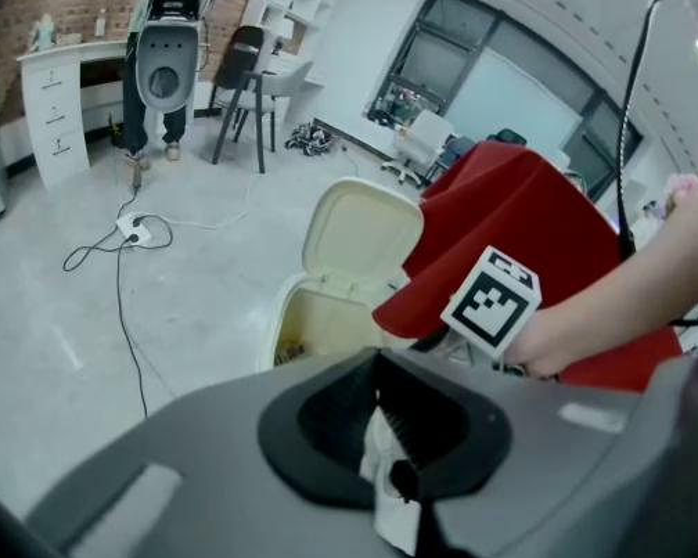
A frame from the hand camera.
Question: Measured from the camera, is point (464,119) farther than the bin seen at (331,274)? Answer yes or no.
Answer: Yes.

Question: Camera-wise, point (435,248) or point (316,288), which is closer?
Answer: Point (435,248).

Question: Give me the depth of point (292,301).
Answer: Approximately 451 mm.

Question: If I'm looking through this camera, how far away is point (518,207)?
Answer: Approximately 198 mm.

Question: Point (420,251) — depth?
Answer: Approximately 366 mm.

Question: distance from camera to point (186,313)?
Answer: Approximately 652 mm.

